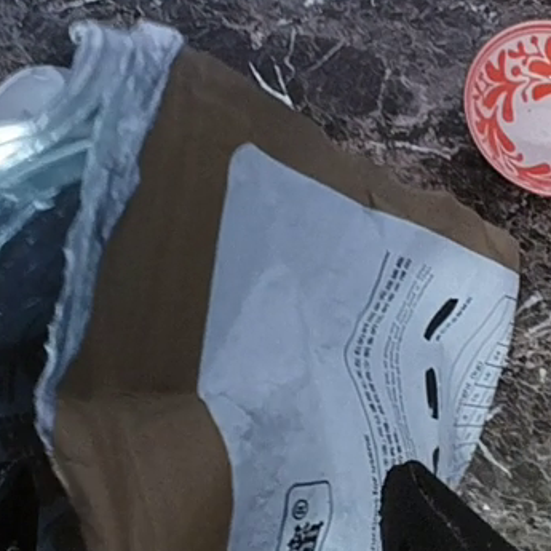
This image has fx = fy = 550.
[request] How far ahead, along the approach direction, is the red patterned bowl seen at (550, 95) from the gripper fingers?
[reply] 10.1 in.
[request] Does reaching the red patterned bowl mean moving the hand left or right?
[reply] Right.
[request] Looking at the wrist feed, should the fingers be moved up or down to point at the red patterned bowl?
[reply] Up.
